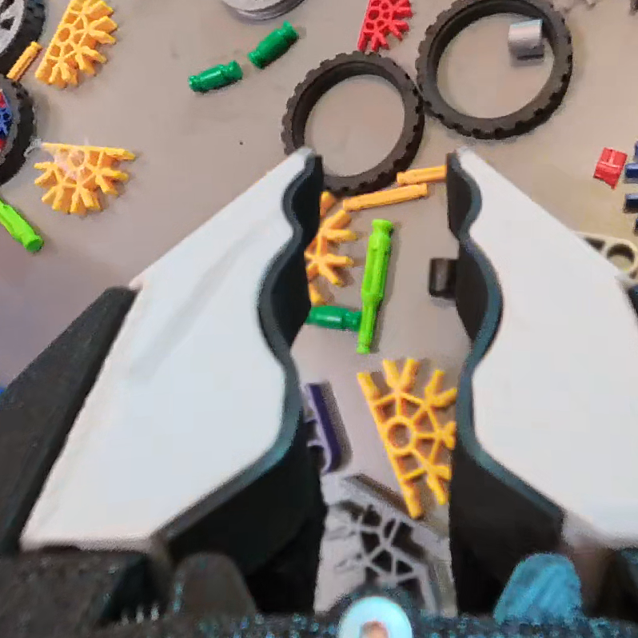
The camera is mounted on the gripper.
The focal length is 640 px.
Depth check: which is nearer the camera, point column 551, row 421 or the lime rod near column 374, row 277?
Point column 551, row 421
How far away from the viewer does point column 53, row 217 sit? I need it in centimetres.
23.5 cm
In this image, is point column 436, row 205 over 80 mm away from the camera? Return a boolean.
True
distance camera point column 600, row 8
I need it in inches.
6.4 in
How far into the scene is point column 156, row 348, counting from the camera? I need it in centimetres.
8.8 cm
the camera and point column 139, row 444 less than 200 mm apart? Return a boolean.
True
